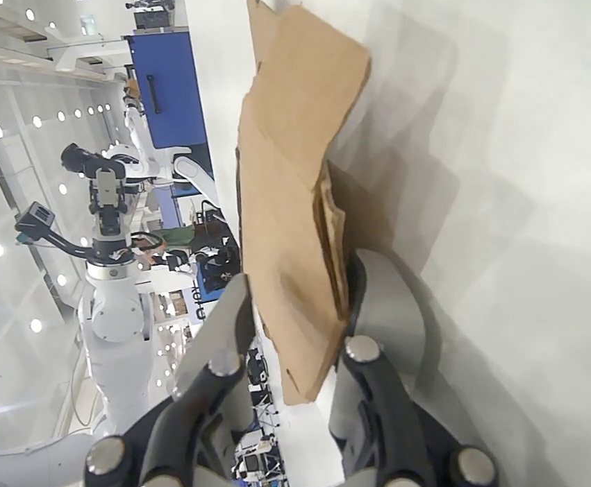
Give the depth of the surface at (x=519, y=162) relative to the camera. 2.6 in
Distance of the surface at (x=182, y=89) from the lens? 53.8 in
What's the additional depth of the surface at (x=108, y=105) compared with the surface at (x=98, y=43)? 34.7 in
does the surface at (x=574, y=64) sit closer to the lens than the surface at (x=453, y=189) does yes
How much distance separates the camera from the surface at (x=584, y=486)? 2.3 in
How far from the surface at (x=108, y=105) is the surface at (x=182, y=89)? 260.2 in
Estimate the true distance between the surface at (x=98, y=43) and the surface at (x=574, y=64). 297.4 in
